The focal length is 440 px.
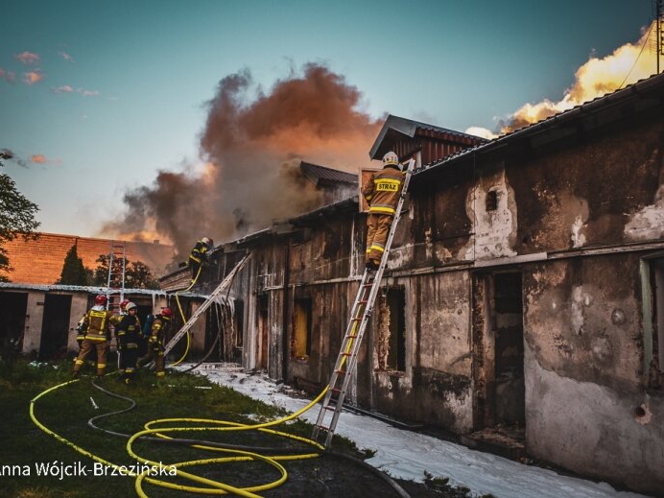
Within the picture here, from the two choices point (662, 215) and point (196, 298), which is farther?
point (196, 298)

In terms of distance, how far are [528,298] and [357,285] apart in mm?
3925

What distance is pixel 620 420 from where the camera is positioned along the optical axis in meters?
4.87

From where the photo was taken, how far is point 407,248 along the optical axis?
822 centimetres

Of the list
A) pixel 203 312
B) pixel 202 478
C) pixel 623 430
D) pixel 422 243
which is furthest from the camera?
pixel 203 312

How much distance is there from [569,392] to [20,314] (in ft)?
64.6

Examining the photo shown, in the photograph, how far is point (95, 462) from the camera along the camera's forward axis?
179 inches

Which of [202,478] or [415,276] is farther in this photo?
[415,276]

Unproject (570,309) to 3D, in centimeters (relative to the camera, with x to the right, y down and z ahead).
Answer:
(299, 76, 551)

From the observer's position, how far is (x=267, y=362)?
540 inches

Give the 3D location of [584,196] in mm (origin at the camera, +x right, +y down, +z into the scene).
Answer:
(3153, -658, 5471)

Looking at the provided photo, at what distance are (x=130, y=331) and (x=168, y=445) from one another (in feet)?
17.2

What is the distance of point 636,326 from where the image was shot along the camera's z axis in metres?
4.85

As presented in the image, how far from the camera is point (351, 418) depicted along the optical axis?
7899mm

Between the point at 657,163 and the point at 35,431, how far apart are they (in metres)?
8.08

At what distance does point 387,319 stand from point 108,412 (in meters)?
5.11

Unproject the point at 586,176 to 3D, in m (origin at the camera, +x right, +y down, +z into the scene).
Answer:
(3.18, -0.91, 5.48)

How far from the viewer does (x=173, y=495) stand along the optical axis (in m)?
3.93

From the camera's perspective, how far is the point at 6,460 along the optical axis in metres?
4.44

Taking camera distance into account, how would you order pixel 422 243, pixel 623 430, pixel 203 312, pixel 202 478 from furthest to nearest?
pixel 203 312 → pixel 422 243 → pixel 623 430 → pixel 202 478

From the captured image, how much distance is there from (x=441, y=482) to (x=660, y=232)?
359 cm

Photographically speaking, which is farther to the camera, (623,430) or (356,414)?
(356,414)

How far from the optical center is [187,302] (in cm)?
1600
